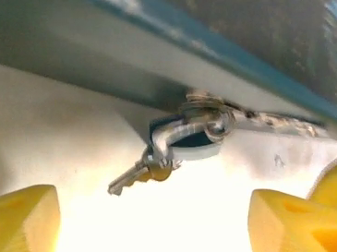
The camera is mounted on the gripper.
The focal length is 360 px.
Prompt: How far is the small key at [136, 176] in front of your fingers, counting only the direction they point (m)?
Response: That'd be 0.033 metres.

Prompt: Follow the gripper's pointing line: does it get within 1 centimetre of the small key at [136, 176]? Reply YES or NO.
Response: NO

